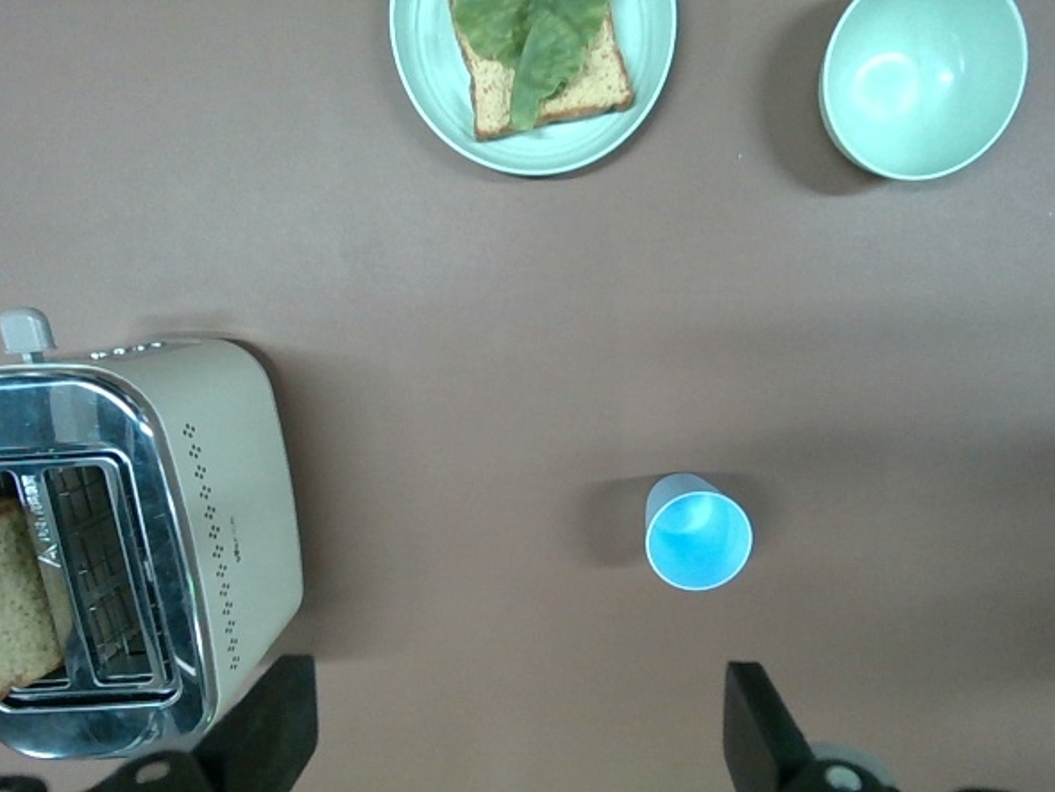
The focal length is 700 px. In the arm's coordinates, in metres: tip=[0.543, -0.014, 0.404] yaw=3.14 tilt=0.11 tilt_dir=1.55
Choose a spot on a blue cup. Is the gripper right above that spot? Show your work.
Blue cup: at (700, 535)
Spot straight below the gripper: (553, 415)
Offset right in the image ≈ 0.119 m
Offset up in the image ≈ -0.103 m
Image right, in the arm's axes = (cos(yaw), sin(yaw)) = (cos(3.14), sin(3.14)) = (-1.000, 0.002)
Image up, in the arm's axes = (-sin(yaw), cos(yaw)) = (-0.002, -1.000)
Move = offset right × image right + offset up × image up = 0.119 × (-1.000, 0.002) + (-0.103) × (-0.002, -1.000) = (-0.119, 0.103) m
New position = tip + move = (0.543, -0.014) + (-0.119, 0.103) = (0.424, 0.089) m
Length of the move = √((-0.119)² + 0.103²) = 0.157 m
Lined up (within 0.02 m)? 0.157 ≥ 0.02, so no
